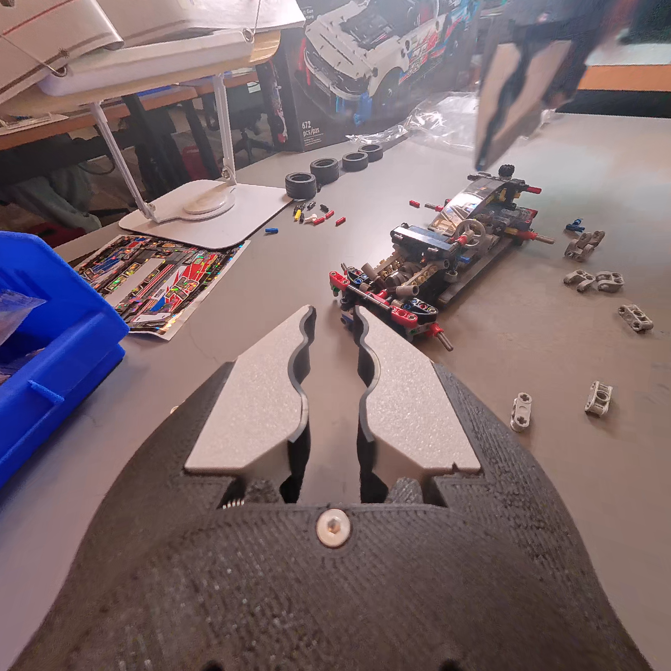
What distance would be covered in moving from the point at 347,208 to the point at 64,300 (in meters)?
0.307

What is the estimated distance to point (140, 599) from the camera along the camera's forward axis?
42 mm

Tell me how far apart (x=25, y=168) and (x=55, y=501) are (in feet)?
5.025

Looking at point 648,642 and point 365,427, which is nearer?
point 365,427

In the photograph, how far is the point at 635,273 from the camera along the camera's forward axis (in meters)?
0.241

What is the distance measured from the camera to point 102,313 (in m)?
0.197

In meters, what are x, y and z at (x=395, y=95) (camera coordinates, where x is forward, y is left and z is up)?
(0.543, -0.115, 0.462)

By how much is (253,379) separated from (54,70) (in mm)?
318

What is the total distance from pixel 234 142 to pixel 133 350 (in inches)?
118.50

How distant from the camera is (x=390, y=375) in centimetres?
9.0

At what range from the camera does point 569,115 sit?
52.1cm

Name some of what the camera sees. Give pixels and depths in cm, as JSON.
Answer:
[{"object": "chassis", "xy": [441, 261], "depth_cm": 21.4}]

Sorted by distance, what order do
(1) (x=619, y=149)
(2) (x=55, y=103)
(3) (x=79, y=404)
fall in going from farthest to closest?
(1) (x=619, y=149)
(2) (x=55, y=103)
(3) (x=79, y=404)

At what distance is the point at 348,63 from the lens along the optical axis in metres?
0.480

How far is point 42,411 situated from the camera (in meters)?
0.172

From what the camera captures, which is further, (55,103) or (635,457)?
(55,103)

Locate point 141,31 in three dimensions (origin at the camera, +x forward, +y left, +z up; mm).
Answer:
(248, 172, 268)

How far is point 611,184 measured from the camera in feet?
1.120
